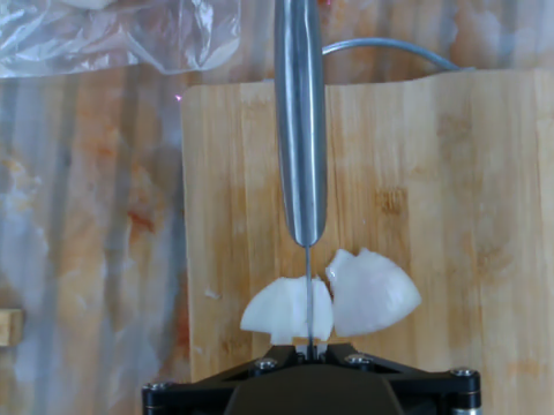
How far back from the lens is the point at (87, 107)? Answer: I'd say 34.9 centimetres.
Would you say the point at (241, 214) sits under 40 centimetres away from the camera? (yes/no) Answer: yes
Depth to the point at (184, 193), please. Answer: I'd estimate 34.2 centimetres.
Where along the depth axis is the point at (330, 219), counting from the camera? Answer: Estimated at 31.7 centimetres.
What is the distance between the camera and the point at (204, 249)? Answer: Somewhere near 32.4 centimetres.
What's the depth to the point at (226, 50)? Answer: 33.9 centimetres, roughly.
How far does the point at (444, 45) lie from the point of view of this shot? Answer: Close to 33.0 centimetres.
